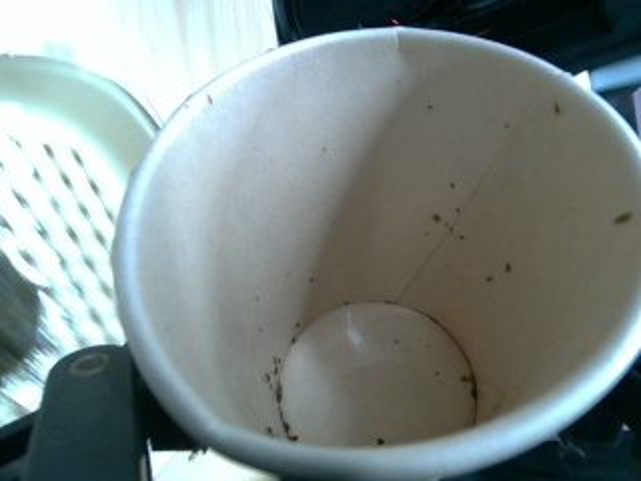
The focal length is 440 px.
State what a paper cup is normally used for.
It is normally used for holding drinks.

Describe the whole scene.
A pale paper cup is seen from above, with small dark specks scattered on its inner wall and around its bottom edge. To the left is a blurry, pale green, round-edged item with rows of dark holes or slots, and a dark gripper part is at the lower left. The background is bright at the upper left and dark at the upper right.

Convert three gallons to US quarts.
12 quarts

checking depth order, point <191, 181> or the speckled paper cup at pixel <393, 249> nearer the camera?
Point <191, 181>, by the look of it.

What's the camera depth reading for point <89, 27>? A rough figure will do.
The depth is 305 millimetres.

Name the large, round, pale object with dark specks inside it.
A paper cup

